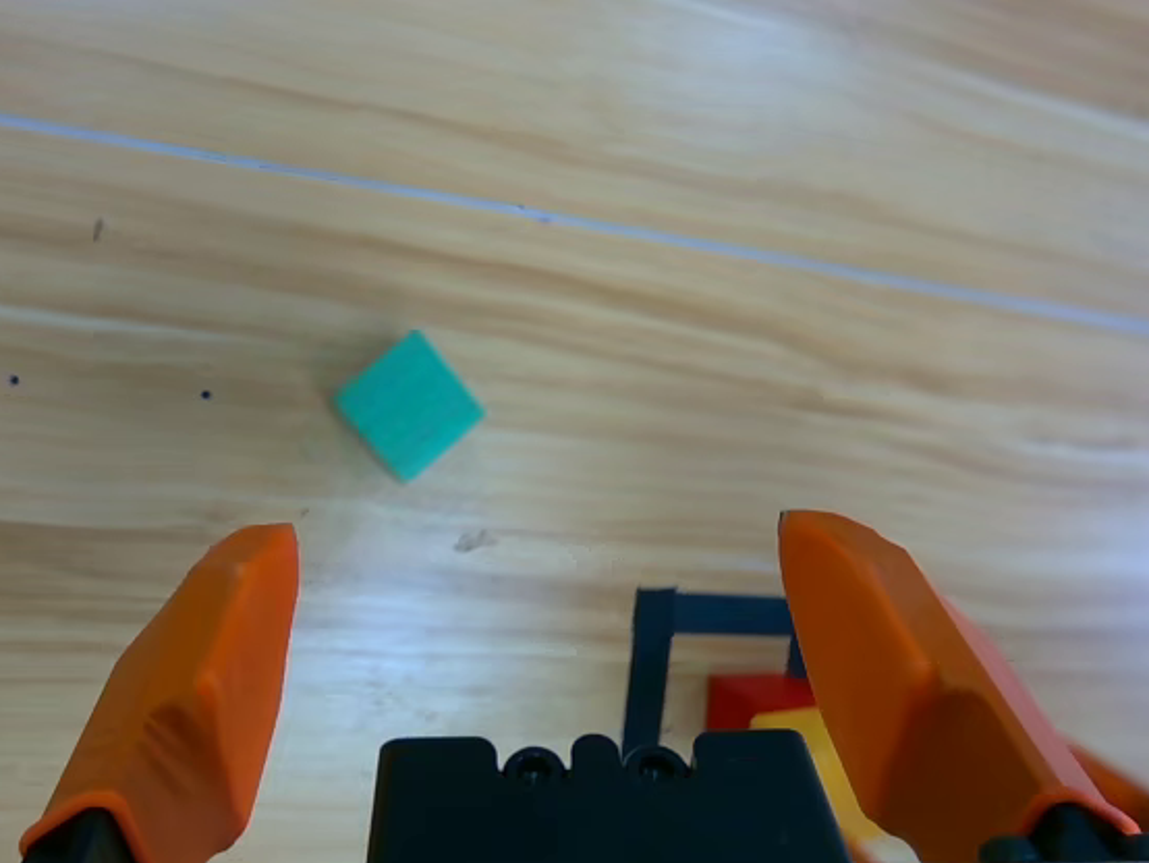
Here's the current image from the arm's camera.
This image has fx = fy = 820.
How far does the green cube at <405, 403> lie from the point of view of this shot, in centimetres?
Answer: 29.3
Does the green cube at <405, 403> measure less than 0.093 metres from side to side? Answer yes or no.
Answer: Yes.
